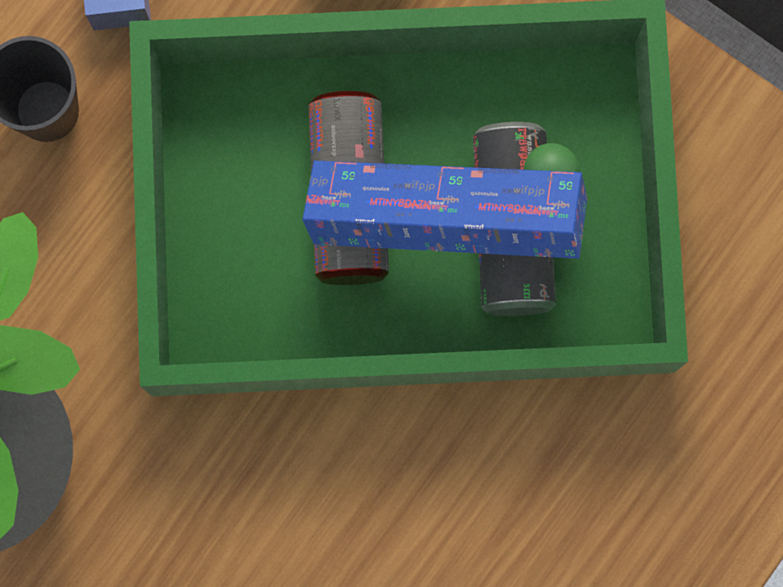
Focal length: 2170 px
| the box located at column 446, row 209 measured length | 19 centimeters. |
| the cup distance from viewpoint | 160 centimeters. |
| the box located at column 446, row 209 est. width | 6 centimeters. |
